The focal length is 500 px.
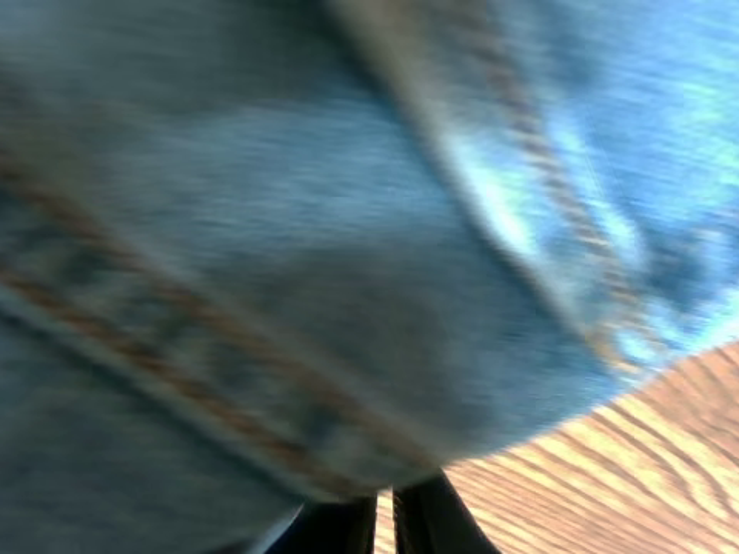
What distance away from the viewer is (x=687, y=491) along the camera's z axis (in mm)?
145

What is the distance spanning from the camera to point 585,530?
15.1cm

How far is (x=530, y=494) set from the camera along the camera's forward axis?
0.139 meters

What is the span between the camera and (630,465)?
136 mm

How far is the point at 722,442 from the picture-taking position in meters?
0.134

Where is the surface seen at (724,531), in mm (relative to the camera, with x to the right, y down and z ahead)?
(117, 84, 157)

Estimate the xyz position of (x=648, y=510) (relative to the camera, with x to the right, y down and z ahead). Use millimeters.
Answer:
(86, 72, 148)

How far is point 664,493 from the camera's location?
144 mm

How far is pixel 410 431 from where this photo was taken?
0.374ft

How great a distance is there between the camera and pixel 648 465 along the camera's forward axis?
13.7cm

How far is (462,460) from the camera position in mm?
128
